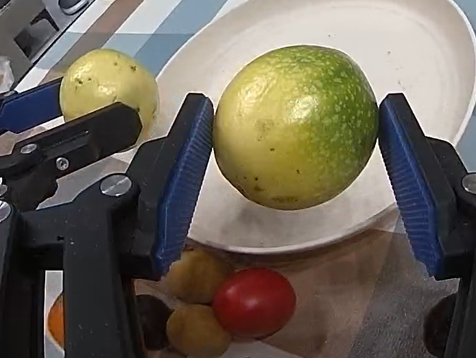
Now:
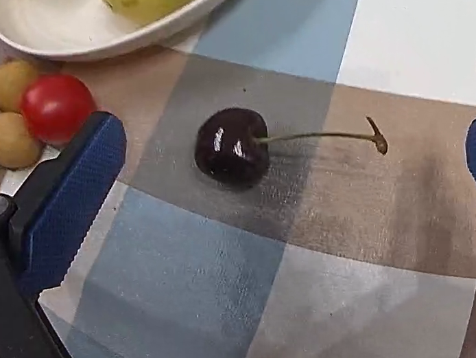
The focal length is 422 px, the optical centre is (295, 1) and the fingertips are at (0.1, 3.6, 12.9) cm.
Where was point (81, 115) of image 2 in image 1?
[286, 310]
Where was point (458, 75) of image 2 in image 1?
out of view
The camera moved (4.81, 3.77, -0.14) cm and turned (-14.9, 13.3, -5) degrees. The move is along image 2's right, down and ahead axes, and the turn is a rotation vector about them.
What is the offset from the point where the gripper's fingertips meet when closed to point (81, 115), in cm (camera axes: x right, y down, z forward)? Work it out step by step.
In image 1: (286, 310)
Lens distortion: too large to triangulate
Depth ≈ 17.6 cm
Right of the camera ≈ -10.1 cm
Down from the camera ≈ 5.3 cm
From the fingertips = (right, down, depth) − fingertips = (-10.1, 5.3, 17.6) − (0.1, 3.6, 12.9) = (-10.2, 1.7, 4.7) cm
If I closed now, would that point be between the fingertips? no
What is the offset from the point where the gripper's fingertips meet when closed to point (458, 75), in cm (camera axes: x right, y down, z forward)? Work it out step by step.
In image 1: out of view, so can't triangulate
Depth ≈ 18.1 cm
Right of the camera ≈ 7.5 cm
Down from the camera ≈ 3.4 cm
From the fingertips = (right, down, depth) − fingertips = (7.5, 3.4, 18.1) − (0.1, 3.6, 12.9) = (7.4, -0.2, 5.2) cm
If I closed now, would that point be between the fingertips? no
